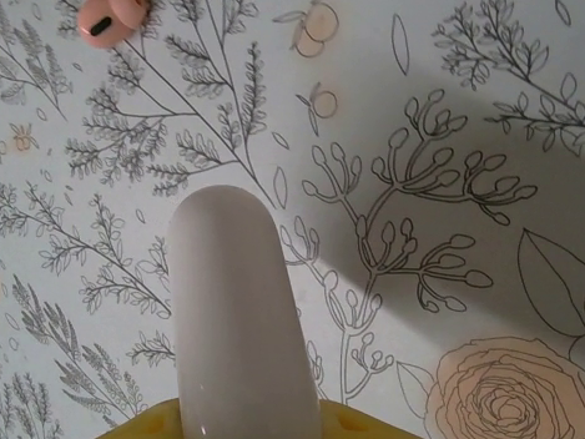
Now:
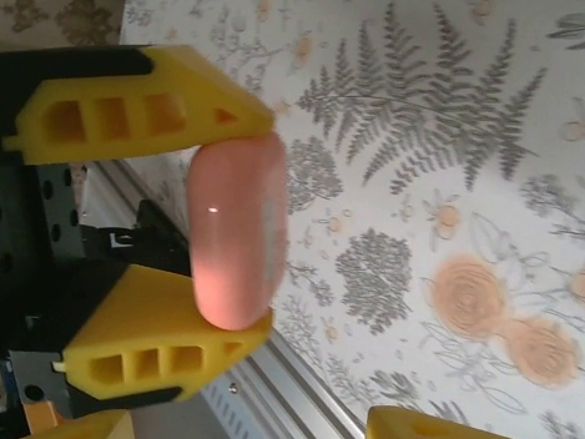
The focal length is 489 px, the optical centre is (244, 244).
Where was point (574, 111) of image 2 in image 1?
out of view
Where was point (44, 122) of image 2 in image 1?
out of view
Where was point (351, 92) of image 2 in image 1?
out of view
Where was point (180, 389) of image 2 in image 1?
out of view
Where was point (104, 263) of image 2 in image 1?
out of view
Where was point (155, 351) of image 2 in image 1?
out of view
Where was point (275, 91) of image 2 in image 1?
out of view
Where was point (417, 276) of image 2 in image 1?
out of view
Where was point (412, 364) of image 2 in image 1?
out of view
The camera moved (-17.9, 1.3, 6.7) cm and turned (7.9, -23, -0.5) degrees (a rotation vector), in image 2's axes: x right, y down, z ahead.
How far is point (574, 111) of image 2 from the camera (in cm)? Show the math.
Same point in image 1: out of view, so can't triangulate
Depth by eye: about 20.0 cm
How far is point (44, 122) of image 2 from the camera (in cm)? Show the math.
Same point in image 1: out of view, so can't triangulate
Depth by eye: about 11.5 cm
